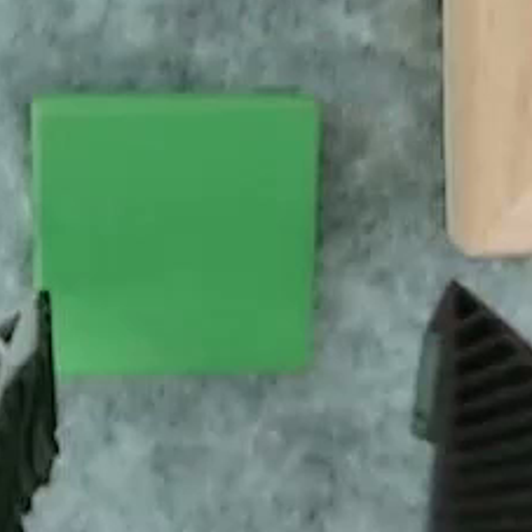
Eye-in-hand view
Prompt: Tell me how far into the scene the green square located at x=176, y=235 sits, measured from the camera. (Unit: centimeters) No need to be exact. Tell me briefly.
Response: Roughly 13 centimetres.

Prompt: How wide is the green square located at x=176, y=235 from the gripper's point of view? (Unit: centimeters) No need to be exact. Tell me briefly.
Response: Approximately 4 centimetres.

